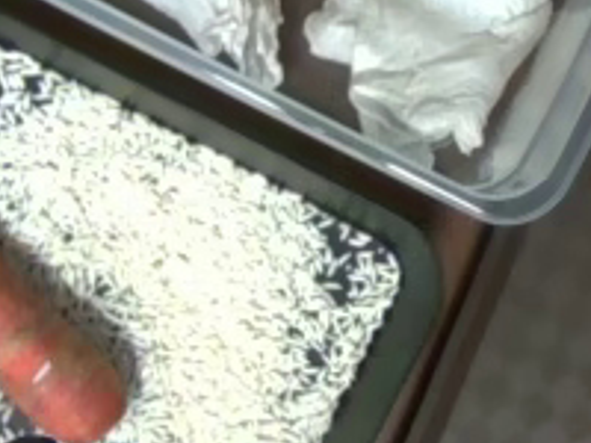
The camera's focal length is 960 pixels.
- camera range to the surface at (347, 113): 33.9 centimeters
- camera range to the surface at (477, 45): 32.4 centimeters
- camera range to the surface at (296, 249): 34.7 centimeters
- camera range to the surface at (16, 361): 32.3 centimeters
- camera range to the surface at (279, 125): 34.3 centimeters
- camera range to the surface at (465, 48): 32.4 centimeters
